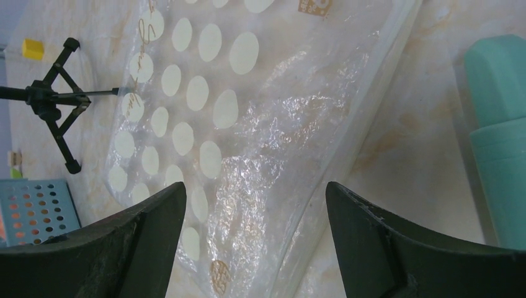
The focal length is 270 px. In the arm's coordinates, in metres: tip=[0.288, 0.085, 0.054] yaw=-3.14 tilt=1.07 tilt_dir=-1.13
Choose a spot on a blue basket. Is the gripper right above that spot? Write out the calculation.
Blue basket: pixel (39, 213)
Where the gripper would land: (294, 183)
Error right in the picture ≈ -0.388 m
Error up in the picture ≈ -0.059 m
Picture right, in the arm's axes = (cos(yaw), sin(yaw)) = (cos(-3.14), sin(-3.14)) = (-1.000, -0.002)
Picture up, in the arm's axes = (-sin(yaw), cos(yaw)) = (0.002, -1.000)
Move = error right × picture right + error up × picture up = -0.388 × (-1.000, -0.002) + (-0.059) × (0.002, -1.000) = (0.388, 0.060) m
Goal = tip + move = (0.288, 0.085) + (0.388, 0.060) = (0.676, 0.145) m
Length of the move = √(0.388² + 0.060²) = 0.393 m
Lined up (within 0.02 m)? 0.393 ≥ 0.02, so no
